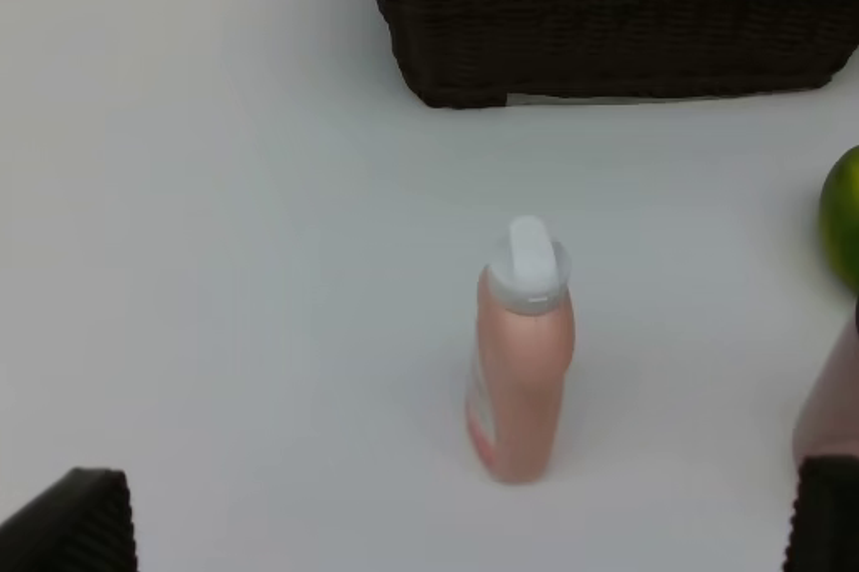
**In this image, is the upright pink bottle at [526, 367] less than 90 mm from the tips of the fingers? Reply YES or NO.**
NO

